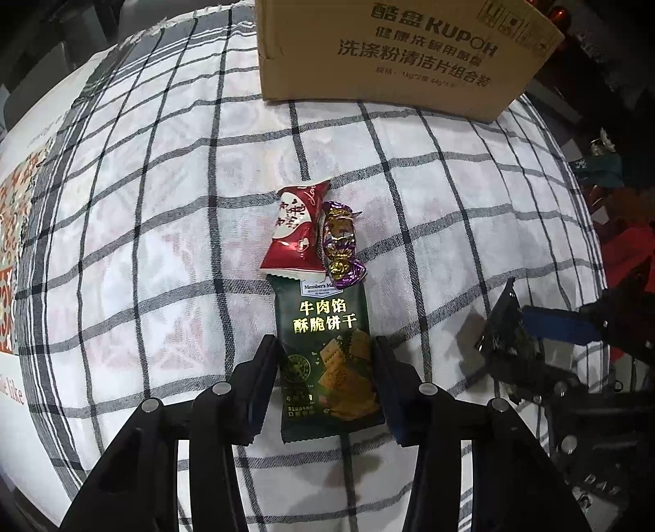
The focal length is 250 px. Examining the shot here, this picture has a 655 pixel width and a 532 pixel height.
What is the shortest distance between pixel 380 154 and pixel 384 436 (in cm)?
18.7

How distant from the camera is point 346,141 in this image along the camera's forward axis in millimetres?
162

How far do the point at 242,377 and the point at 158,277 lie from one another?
0.09 metres

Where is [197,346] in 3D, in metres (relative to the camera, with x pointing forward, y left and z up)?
(0.124, 0.071, -0.038)

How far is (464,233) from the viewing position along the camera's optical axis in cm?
15.8

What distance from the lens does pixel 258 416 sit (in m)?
0.07

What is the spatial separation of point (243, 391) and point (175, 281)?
0.289 feet

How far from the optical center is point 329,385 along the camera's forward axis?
11.0cm

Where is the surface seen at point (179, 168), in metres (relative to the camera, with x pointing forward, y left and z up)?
(0.144, 0.102, 0.077)

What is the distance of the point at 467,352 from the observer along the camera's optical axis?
0.464ft

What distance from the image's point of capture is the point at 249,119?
0.16 m

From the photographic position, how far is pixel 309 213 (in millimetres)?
127

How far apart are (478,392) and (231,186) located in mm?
215

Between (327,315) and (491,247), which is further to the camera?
(491,247)

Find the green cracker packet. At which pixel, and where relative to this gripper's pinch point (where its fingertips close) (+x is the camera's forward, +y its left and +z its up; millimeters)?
(326, 352), offset (-16, -1, 0)

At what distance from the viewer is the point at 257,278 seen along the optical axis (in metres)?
0.14

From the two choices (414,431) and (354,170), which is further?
(354,170)

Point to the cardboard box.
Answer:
(401, 53)

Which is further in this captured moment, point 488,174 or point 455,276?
point 488,174
